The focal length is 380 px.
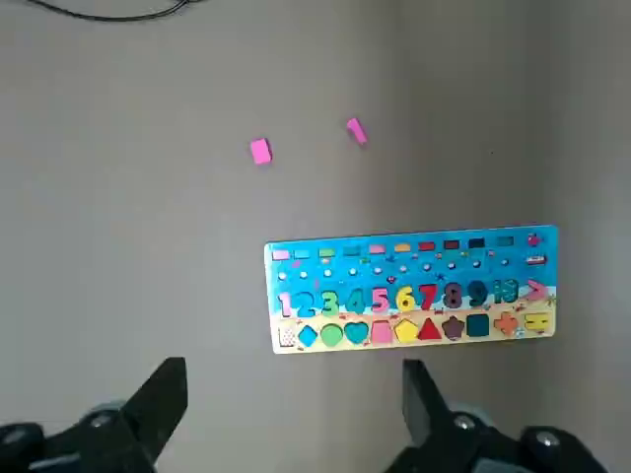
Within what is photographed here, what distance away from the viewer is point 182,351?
0.618m

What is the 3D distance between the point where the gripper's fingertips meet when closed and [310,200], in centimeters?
44.1

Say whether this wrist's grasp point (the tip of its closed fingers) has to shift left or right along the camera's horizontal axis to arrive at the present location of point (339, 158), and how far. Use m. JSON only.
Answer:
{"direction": "right", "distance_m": 0.042}

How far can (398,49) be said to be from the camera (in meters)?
0.551

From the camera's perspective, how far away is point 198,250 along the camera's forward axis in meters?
0.595

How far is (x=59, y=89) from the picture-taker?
0.563 metres

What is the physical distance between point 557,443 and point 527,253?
0.572m

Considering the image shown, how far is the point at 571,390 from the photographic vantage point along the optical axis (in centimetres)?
61.9

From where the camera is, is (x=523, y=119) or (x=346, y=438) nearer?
(x=523, y=119)

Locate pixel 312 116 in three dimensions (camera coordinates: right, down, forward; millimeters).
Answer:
(-8, -185, 565)

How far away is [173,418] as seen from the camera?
12.7 centimetres

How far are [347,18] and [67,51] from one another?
1.351 ft

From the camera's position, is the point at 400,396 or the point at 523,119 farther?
the point at 400,396

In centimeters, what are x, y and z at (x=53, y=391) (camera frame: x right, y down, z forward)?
(-43.8, 24.9, 63.0)

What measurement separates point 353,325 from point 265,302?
0.470ft

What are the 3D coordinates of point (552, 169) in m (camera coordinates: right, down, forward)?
(0.354, -0.108, 0.571)

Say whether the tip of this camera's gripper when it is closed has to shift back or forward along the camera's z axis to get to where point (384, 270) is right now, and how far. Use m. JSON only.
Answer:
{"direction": "forward", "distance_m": 0.437}

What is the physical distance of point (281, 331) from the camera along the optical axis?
607 millimetres

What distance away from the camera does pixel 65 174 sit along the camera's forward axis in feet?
1.904

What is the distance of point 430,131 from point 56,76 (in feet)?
1.834

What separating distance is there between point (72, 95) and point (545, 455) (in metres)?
0.688

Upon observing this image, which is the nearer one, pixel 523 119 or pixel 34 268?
pixel 523 119

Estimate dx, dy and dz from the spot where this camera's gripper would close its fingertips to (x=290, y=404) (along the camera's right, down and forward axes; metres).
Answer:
(-0.036, 0.217, 0.472)

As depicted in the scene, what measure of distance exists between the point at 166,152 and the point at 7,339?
0.407 m

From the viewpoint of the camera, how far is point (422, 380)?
0.118 metres
